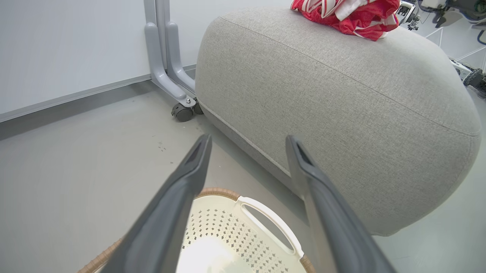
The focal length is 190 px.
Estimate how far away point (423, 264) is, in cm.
41.2
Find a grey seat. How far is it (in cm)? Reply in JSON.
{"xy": [341, 95], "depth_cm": 27.5}
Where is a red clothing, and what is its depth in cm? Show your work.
Location: (349, 15)
Edge pixels: (310, 20), (398, 20)
Size in pixels = 398 - 310 = 88 px
Physical size ≈ 15.4 cm
Distance = focal length × physical size / size in pixels = 190 × 15.4 / 88 = 33.2 cm
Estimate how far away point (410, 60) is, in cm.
30.8
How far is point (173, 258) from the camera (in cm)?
6.1
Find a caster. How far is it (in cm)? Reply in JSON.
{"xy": [182, 112], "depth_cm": 57.5}
